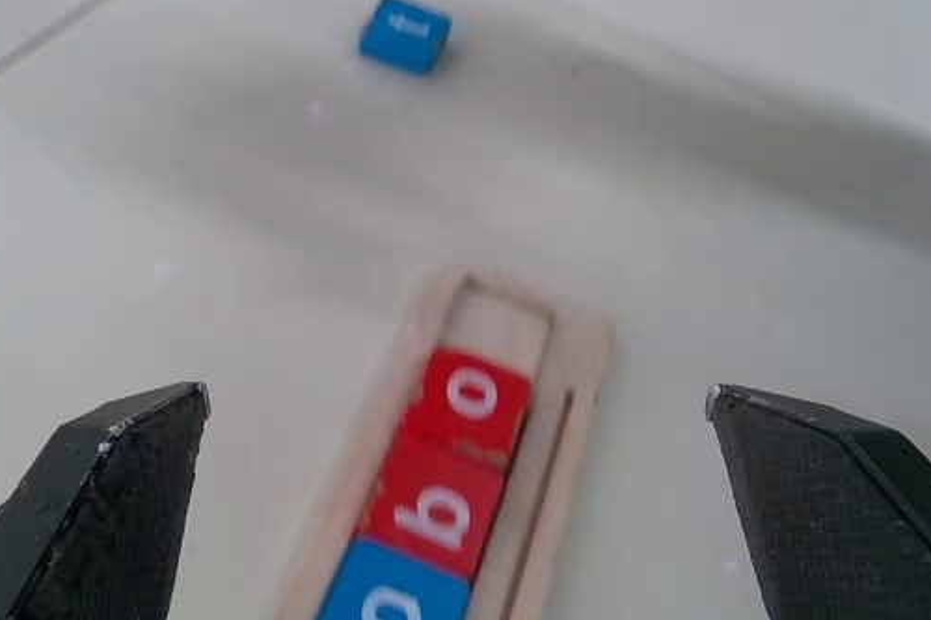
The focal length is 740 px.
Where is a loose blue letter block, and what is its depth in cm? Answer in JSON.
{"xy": [406, 32], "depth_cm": 27.4}
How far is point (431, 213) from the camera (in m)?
0.252
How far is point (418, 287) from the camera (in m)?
0.235
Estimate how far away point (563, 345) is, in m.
0.228
